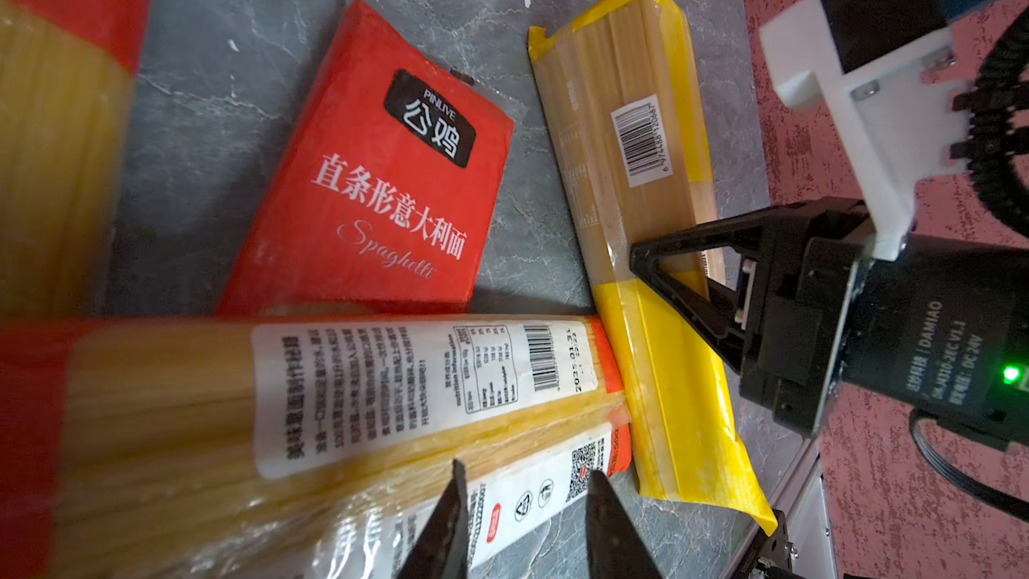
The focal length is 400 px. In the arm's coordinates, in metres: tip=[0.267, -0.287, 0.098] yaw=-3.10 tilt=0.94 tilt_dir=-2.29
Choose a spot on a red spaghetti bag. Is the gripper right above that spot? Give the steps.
Red spaghetti bag: at (396, 383)
Spot straight below the gripper: (434, 461)
Gap right in the image ≈ -0.013 m
Gap up in the image ≈ 0.024 m
Image right, in the arm's axes = (cos(yaw), sin(yaw)) = (cos(-3.10), sin(-3.10)) = (-0.999, -0.042)
Image up, in the arm's axes = (-sin(yaw), cos(yaw)) = (0.042, -0.999)
Move = gap right × image right + gap up × image up = -0.013 × (-0.999, -0.042) + 0.024 × (0.042, -0.999) = (0.014, -0.023) m
Goal = tip + move = (0.267, -0.287) + (0.014, -0.023) = (0.281, -0.310) m
Distance to move = √(0.014² + (-0.023)²) = 0.027 m
Lined up (within 0.02 m)? 0.027 ≥ 0.02, so no
